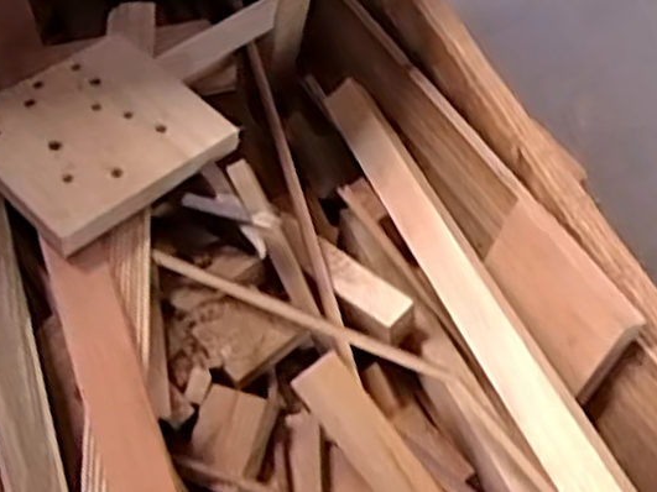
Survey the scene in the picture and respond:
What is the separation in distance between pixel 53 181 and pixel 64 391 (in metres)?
0.125

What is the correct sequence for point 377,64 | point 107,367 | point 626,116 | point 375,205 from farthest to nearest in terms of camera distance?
point 626,116
point 377,64
point 375,205
point 107,367

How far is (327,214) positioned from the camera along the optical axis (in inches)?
26.21

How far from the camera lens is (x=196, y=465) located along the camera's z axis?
49.4cm

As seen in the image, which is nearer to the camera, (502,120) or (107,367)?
(107,367)

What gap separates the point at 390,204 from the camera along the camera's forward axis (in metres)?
0.614

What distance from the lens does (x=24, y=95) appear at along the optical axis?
56.1 centimetres

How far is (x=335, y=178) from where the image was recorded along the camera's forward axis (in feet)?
2.210

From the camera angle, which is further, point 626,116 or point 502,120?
point 626,116

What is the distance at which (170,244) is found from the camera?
1.940 ft

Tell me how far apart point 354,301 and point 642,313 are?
0.574 feet

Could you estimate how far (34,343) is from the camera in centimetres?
50.2

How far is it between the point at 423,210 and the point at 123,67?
0.220 meters

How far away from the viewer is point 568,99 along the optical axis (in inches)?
48.81

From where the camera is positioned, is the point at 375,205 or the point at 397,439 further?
the point at 375,205

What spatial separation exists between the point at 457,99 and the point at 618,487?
294 mm

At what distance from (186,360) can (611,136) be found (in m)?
0.854

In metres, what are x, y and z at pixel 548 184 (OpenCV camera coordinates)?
(0.141, -0.039, 0.563)

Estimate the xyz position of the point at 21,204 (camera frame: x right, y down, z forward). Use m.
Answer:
(-0.181, -0.024, 0.524)

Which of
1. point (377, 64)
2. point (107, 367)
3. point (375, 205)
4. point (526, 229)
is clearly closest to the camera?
point (107, 367)

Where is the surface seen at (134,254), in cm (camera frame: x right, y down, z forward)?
(-11.8, 0.5, 54.0)

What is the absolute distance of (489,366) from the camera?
535mm

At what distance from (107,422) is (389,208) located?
24.5cm
